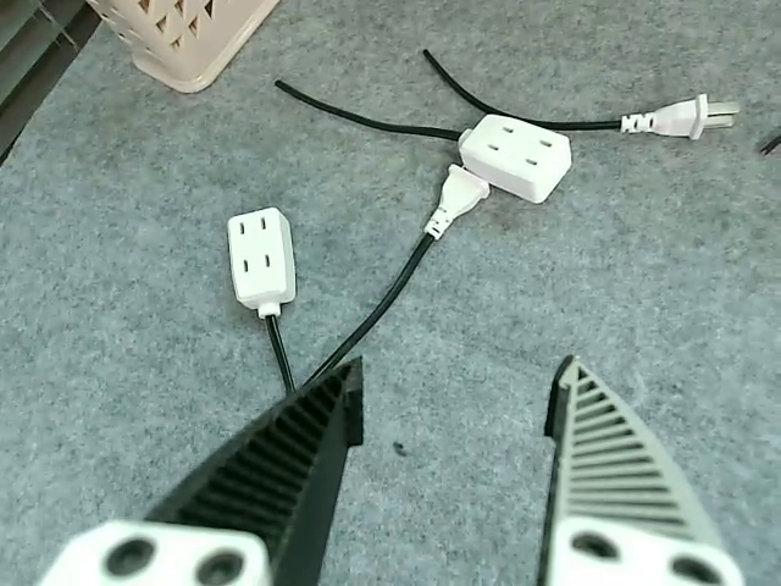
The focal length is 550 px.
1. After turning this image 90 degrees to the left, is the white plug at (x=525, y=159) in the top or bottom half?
Top.
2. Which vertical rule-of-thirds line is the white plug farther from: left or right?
Left.
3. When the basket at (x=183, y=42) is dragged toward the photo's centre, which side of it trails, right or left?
Left.
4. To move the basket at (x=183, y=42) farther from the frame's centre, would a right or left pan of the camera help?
Right.
